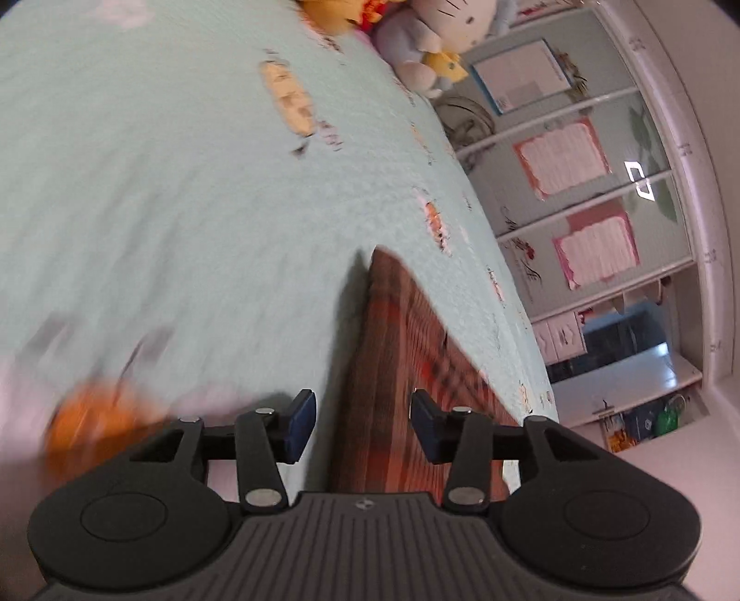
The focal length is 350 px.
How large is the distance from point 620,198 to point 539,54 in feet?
3.806

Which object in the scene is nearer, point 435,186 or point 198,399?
point 198,399

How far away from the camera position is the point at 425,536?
5.2cm

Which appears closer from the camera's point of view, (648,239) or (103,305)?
(103,305)

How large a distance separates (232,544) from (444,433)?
71 mm

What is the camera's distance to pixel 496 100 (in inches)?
74.47

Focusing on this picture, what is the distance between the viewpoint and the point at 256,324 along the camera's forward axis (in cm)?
16.6

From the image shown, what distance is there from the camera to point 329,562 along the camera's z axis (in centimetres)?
4.7

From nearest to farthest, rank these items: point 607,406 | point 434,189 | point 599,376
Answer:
point 434,189 → point 607,406 → point 599,376

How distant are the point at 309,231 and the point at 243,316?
97mm

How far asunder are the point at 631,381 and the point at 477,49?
309.2 cm

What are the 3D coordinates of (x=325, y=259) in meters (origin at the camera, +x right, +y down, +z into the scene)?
(-0.027, -0.039, 0.238)

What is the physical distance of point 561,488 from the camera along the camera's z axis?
57 mm

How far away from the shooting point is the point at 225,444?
90 millimetres

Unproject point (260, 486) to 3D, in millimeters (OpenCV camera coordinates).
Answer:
(-22, 37, 65)

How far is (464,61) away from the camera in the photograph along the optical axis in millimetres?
1829

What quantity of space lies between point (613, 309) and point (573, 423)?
3.391 feet

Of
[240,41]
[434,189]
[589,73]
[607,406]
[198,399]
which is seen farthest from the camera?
[607,406]

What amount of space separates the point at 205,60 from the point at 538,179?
2.402 metres

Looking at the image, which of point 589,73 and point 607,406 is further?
point 607,406

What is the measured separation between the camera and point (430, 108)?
1.298 metres

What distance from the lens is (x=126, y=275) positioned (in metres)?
0.109

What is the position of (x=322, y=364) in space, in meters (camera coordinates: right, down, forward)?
(-0.025, 0.029, 0.199)
